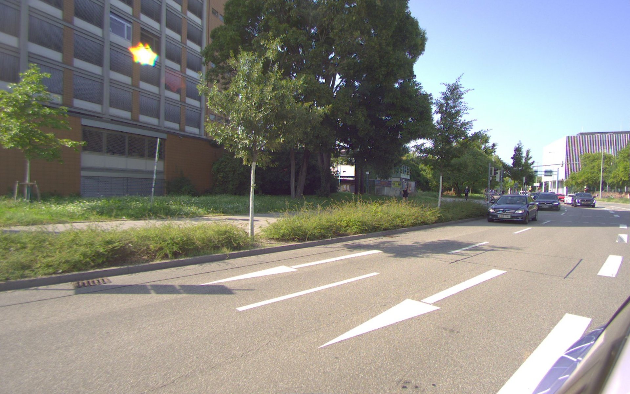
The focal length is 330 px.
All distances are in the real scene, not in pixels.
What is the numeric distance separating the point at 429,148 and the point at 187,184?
17.0 m

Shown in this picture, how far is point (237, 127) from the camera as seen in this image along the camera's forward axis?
26.8 feet

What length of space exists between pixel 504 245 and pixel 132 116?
37414 millimetres

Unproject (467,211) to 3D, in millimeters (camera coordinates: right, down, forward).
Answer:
(8000, 905, 16655)

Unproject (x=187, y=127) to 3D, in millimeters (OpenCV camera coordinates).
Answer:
(-16268, -8328, 42887)

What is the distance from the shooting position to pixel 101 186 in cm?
2020

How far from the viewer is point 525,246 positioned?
9038 mm

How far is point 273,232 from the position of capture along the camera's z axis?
30.7ft

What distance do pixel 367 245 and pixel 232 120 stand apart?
4.81 meters

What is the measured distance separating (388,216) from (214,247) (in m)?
7.14

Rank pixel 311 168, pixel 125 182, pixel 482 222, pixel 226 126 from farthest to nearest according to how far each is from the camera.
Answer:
pixel 311 168 → pixel 125 182 → pixel 482 222 → pixel 226 126

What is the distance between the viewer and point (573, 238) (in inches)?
419

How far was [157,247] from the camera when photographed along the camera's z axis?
281 inches

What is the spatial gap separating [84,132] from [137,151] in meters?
3.48

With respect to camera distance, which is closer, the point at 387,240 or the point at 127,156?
the point at 387,240

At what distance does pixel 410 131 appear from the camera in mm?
21441

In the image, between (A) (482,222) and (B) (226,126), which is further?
(A) (482,222)

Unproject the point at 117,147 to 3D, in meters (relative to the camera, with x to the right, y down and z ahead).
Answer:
(-12.49, -2.85, 21.08)

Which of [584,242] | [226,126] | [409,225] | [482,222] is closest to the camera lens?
[226,126]

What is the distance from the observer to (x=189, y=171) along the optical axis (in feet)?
85.9

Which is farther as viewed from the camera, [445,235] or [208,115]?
[445,235]

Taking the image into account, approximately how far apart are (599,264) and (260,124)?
8.12 metres

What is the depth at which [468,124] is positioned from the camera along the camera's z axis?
16.6 m
